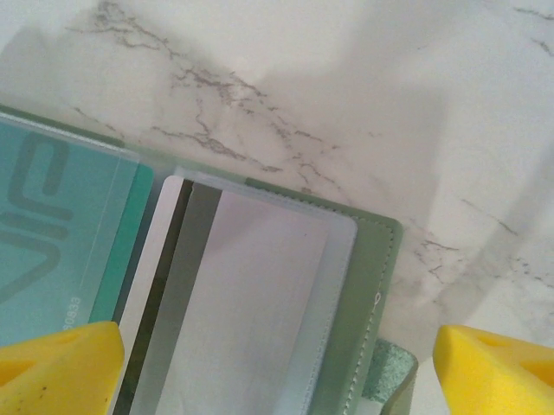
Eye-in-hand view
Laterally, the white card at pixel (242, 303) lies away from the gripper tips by 1.2 centimetres to the left.
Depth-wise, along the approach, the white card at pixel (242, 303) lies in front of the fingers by 1.8 centimetres.
